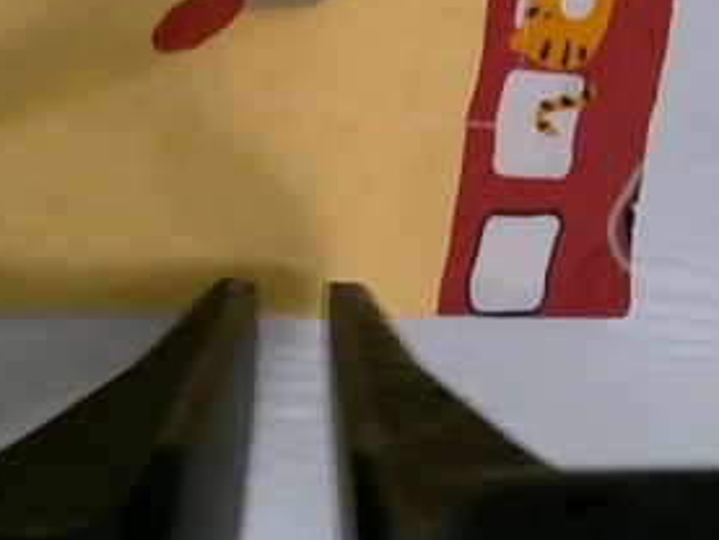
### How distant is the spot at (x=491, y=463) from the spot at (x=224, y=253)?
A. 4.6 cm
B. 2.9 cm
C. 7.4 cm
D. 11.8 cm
C. 7.4 cm

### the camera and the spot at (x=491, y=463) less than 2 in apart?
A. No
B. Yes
A. No

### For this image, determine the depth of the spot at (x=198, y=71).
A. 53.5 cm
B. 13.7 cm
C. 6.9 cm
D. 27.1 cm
B. 13.7 cm

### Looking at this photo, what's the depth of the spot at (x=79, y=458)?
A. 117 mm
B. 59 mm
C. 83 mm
C. 83 mm

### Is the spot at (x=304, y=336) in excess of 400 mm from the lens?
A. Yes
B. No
B. No

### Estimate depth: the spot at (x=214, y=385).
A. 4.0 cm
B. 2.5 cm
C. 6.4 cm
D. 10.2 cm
D. 10.2 cm

